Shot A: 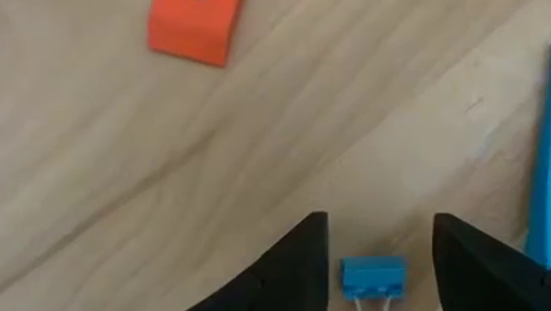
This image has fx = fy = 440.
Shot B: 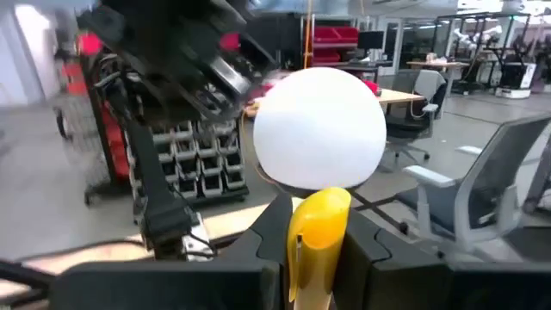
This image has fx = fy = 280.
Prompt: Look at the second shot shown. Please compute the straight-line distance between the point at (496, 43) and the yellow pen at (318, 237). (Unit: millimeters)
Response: 6848

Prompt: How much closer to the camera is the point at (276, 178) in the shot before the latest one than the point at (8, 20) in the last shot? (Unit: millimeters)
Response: 4110

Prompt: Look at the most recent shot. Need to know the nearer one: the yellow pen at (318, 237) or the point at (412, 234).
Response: yellow pen at (318, 237)

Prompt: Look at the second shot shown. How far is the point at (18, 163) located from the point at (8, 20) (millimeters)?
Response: 2639

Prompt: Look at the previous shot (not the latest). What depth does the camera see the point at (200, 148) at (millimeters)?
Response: 108

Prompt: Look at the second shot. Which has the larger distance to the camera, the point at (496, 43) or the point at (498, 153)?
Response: point at (496, 43)

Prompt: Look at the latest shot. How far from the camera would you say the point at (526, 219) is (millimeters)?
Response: 2038

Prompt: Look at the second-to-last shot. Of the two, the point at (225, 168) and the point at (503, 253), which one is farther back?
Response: point at (225, 168)

